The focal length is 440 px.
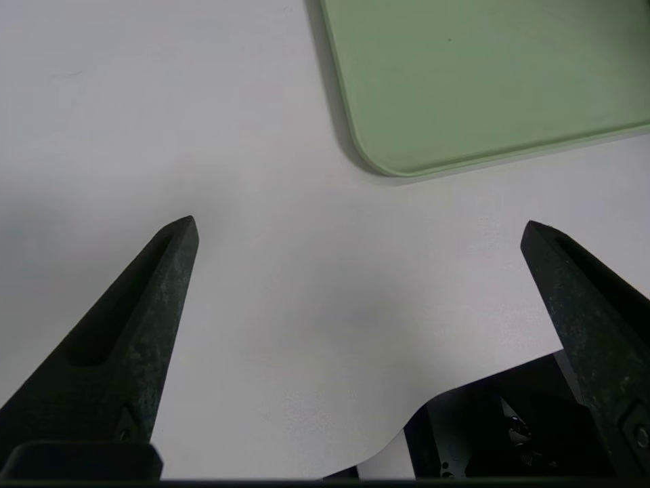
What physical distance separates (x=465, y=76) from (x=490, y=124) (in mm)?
36

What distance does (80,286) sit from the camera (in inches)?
9.16

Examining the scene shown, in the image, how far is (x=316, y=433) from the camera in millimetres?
262

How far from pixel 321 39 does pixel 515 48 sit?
0.464ft

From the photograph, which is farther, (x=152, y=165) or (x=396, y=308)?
(x=396, y=308)

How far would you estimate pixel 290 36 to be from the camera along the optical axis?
26.9 centimetres

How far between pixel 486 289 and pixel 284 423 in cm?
15.8

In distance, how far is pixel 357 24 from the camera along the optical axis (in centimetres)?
27.8

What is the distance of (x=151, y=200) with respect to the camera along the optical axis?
0.24m

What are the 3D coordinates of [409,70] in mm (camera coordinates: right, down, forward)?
(56, -113, 286)

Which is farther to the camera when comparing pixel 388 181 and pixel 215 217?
pixel 388 181

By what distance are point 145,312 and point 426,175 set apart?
233mm

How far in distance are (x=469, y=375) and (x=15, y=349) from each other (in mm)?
267

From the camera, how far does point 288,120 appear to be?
266mm

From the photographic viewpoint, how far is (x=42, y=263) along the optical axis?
0.23m

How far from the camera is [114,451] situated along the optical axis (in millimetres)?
61

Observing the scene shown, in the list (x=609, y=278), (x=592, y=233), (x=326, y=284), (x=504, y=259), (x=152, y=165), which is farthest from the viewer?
(x=592, y=233)

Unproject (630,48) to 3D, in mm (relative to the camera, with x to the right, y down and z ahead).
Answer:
(236, -151, 335)

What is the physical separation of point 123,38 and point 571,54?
12.04 inches

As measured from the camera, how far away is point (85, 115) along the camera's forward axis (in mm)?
237

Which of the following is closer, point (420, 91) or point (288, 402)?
point (288, 402)

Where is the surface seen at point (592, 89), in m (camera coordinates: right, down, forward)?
(0.200, -0.115, 0.324)

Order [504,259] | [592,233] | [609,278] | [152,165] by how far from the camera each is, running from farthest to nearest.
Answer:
[592,233] → [504,259] → [152,165] → [609,278]
